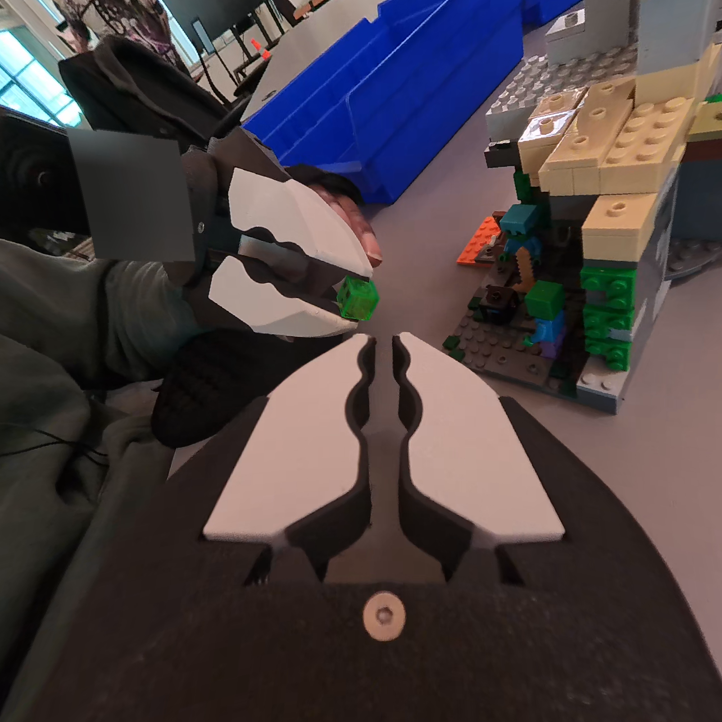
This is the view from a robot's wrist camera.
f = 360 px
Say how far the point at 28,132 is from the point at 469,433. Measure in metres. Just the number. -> 0.204
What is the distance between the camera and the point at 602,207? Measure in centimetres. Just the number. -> 11.0
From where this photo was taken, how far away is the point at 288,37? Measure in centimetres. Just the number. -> 132.8
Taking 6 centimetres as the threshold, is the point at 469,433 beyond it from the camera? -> Yes.
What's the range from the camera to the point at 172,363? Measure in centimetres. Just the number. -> 34.9
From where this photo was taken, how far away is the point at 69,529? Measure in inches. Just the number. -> 9.6
